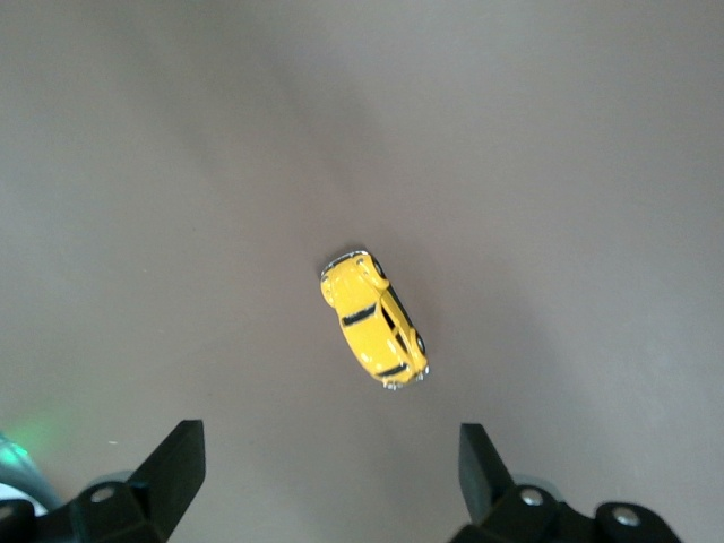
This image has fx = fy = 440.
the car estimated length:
110 millimeters
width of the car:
50 millimeters
